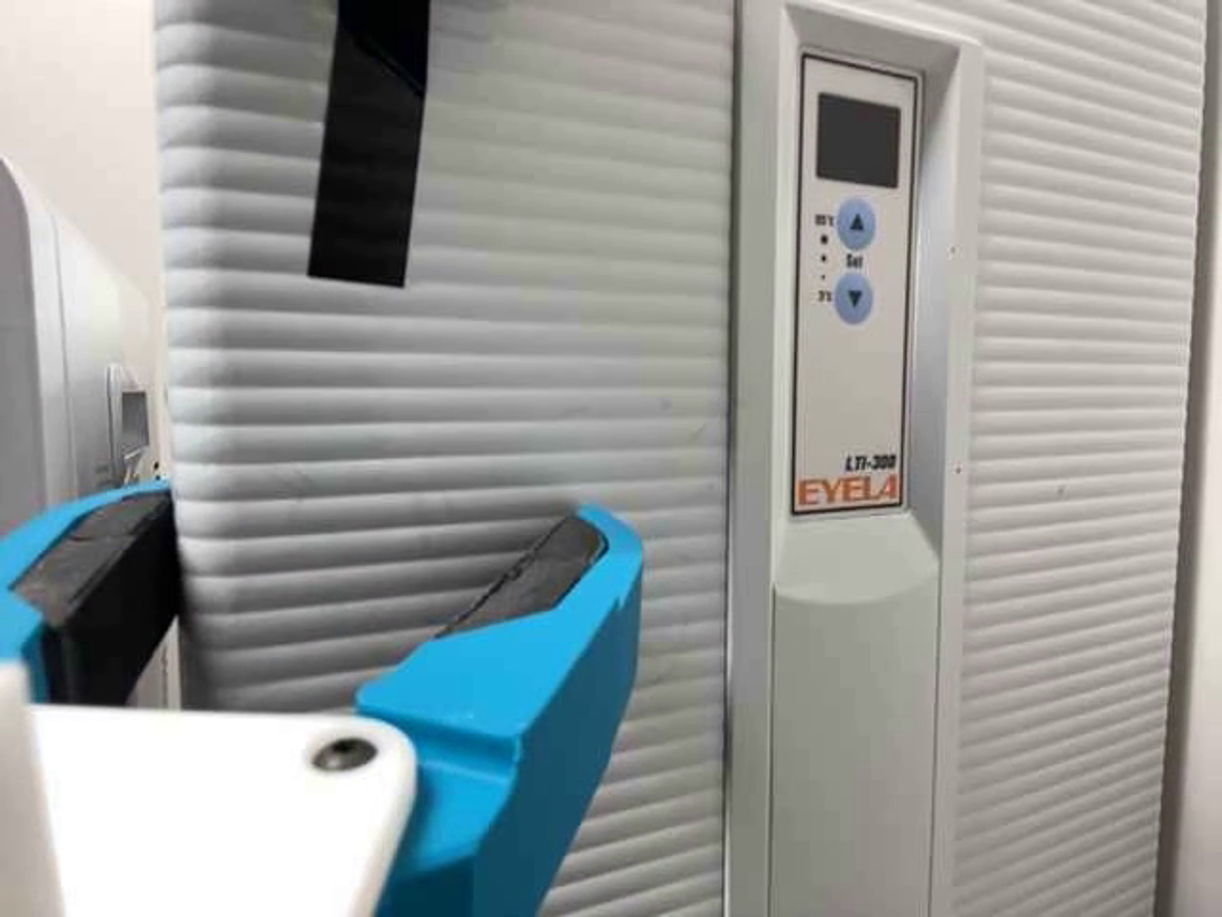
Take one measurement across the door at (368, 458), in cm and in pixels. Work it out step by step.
True size: about 10.0 cm
Edge pixels: (172, 458), (726, 458)
Size in the image = 726 - 172 = 554 px
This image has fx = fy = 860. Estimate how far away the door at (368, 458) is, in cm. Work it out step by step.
Distance from the camera = focal length * true size / size in the image = 860 * 10.0 / 554 = 15.5 cm
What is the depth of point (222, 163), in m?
0.130
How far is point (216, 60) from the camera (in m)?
0.128
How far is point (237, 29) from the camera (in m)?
0.128
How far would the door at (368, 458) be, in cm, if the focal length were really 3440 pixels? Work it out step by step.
Distance from the camera = focal length * true size / size in the image = 3440 * 10.0 / 554 = 62.1 cm
